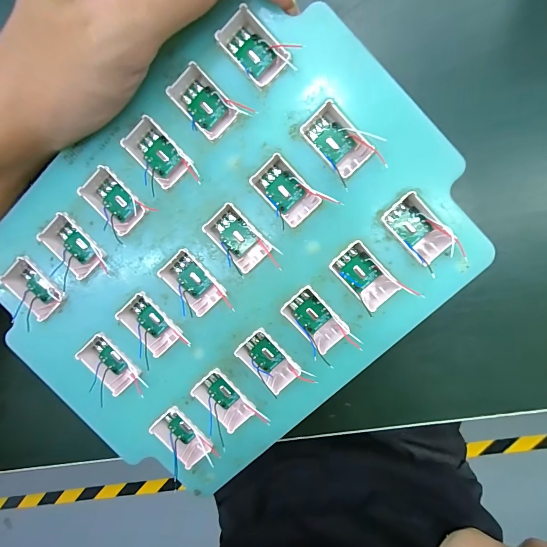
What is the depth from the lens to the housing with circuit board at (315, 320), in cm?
14.9
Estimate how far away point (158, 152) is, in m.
0.139
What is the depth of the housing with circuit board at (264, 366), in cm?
15.4
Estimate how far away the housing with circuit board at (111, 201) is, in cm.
14.9
